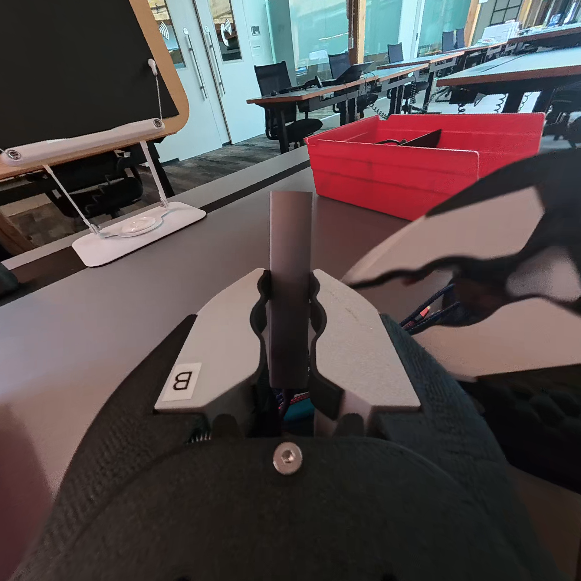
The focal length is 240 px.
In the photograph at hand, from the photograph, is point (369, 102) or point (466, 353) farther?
point (369, 102)

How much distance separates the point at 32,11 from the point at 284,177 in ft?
1.459

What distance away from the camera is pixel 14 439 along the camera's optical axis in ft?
0.648

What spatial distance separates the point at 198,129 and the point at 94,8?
191.37 inches

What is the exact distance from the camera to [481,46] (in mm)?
3928

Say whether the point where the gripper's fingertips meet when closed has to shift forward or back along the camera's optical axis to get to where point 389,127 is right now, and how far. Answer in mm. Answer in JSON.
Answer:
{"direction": "forward", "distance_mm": 352}

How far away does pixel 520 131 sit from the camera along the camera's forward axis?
36.6 centimetres

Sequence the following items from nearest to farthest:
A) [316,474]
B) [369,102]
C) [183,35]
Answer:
1. [316,474]
2. [369,102]
3. [183,35]

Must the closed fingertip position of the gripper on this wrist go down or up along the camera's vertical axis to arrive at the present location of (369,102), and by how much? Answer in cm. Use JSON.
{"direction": "up", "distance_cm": 233.9}

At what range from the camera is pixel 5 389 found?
9.28 inches

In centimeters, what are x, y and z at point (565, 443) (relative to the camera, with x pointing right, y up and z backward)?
(15.3, -8.5, -13.5)

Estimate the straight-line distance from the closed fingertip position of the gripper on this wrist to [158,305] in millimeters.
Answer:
220

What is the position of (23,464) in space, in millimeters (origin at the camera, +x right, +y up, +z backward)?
(-200, -130, -182)

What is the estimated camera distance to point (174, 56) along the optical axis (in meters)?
3.707

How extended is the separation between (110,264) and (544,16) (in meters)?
8.074

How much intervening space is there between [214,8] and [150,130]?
5416 mm

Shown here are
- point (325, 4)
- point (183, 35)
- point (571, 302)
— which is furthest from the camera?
point (325, 4)

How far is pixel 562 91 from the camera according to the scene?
2.064m

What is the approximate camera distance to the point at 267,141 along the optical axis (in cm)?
451.0

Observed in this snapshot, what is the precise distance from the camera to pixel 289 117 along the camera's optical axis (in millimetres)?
2715

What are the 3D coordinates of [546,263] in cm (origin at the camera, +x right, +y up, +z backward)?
(11.4, 1.2, -10.9)

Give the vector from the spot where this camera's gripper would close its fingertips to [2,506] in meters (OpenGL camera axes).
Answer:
(-0.192, -0.150, -0.008)

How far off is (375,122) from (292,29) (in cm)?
556.8

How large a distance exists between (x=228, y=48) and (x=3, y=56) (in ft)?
17.869

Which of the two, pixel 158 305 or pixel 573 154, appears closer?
pixel 573 154

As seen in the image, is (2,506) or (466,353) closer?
(466,353)

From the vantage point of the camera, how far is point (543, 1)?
4.390 m
